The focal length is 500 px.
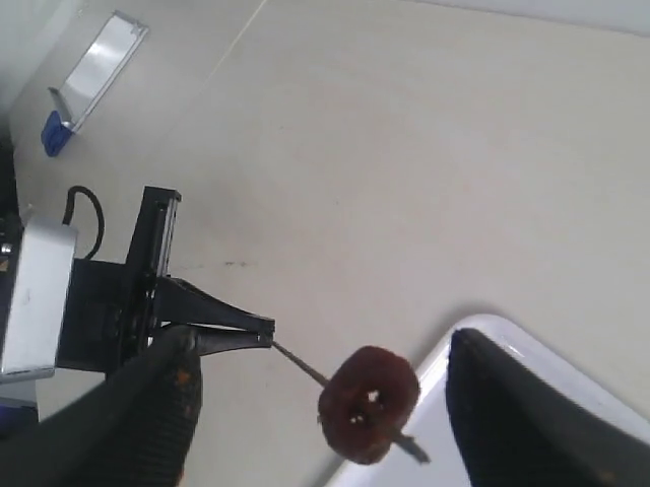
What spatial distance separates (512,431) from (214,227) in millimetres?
554

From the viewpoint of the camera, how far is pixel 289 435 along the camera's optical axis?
1.323 ft

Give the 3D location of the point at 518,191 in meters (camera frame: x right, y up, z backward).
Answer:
(0.146, 0.024, -0.377)

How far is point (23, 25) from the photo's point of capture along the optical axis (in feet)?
5.711

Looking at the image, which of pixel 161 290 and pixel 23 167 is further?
pixel 23 167

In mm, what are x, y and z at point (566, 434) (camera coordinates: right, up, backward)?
(36, -31, -74)

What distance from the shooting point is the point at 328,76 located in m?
0.609

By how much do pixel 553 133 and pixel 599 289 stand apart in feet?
0.426

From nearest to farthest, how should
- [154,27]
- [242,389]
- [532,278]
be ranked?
1. [532,278]
2. [242,389]
3. [154,27]

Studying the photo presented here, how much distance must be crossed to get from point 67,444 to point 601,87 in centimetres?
41.0

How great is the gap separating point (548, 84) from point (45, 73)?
1.732m

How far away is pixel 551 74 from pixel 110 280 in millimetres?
362

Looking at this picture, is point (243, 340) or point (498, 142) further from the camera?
point (498, 142)

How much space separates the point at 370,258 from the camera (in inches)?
17.19

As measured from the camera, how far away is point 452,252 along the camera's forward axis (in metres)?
0.387

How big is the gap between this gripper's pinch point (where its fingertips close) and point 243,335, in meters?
0.148

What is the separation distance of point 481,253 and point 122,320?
249 millimetres

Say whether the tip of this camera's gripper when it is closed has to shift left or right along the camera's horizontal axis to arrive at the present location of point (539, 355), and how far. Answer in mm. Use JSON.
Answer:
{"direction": "right", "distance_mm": 134}

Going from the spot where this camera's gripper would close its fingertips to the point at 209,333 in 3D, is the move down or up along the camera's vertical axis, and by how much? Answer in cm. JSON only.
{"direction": "down", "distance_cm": 2.4}

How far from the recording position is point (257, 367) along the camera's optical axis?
460mm

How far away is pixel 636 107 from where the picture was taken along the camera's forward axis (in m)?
0.350

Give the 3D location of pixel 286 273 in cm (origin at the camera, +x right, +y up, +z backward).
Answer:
(-3.6, -5.0, -49.3)

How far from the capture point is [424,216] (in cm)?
42.1

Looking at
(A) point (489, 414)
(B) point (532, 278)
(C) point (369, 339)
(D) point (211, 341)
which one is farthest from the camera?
(C) point (369, 339)

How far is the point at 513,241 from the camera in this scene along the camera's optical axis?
36.1 cm

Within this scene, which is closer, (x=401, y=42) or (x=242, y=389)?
(x=242, y=389)

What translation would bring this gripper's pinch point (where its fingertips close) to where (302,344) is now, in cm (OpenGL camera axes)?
(-1.8, -7.5, -32.0)
